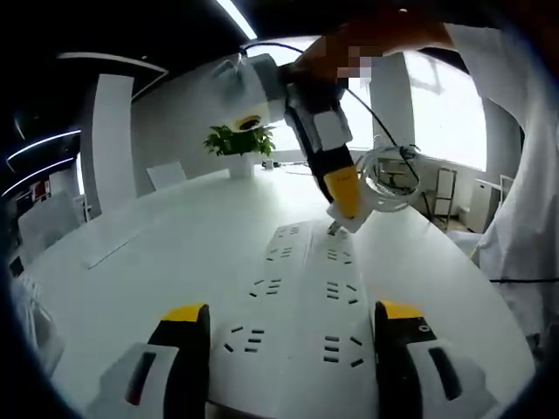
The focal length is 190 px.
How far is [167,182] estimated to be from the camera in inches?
46.34

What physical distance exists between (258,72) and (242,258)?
20.4cm

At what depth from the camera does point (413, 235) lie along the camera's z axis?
232 millimetres

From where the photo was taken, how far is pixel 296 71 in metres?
0.132

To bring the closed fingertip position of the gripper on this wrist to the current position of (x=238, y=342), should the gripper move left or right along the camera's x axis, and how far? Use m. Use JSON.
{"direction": "left", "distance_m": 0.024}

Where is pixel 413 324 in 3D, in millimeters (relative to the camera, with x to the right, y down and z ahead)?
(63, 53, 66)

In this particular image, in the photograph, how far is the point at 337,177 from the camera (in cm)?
17.1

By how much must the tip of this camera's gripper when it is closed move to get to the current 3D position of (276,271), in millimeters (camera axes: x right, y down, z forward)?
(-7, -10, 19)

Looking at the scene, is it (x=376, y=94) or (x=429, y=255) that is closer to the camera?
(x=429, y=255)

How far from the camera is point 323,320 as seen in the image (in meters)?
0.094

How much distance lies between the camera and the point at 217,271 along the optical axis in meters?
0.189

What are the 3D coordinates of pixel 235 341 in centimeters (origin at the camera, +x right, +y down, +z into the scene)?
(-2.8, 6.6, 8.1)

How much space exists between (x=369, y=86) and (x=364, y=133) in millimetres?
669

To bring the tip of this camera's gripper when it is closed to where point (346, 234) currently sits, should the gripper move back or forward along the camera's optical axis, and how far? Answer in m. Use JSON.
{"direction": "forward", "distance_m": 0.074}

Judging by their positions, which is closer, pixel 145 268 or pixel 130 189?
pixel 145 268

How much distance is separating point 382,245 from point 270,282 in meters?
0.160

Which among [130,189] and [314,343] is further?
[130,189]

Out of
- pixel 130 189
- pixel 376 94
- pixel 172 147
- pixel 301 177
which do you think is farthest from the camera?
pixel 172 147

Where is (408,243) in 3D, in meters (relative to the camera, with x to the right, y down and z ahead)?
(0.163, 0.033, 0.211)

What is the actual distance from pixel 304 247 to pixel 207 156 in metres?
2.614

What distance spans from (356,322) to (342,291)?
2.7cm

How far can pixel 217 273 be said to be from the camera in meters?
0.186

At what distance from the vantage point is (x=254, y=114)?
16.4cm

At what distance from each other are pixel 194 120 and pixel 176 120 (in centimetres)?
35.3

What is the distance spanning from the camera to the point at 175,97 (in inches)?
78.64

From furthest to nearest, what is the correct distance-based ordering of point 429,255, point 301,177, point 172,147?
point 172,147, point 301,177, point 429,255

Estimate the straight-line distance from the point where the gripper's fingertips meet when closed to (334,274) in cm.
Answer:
4.0
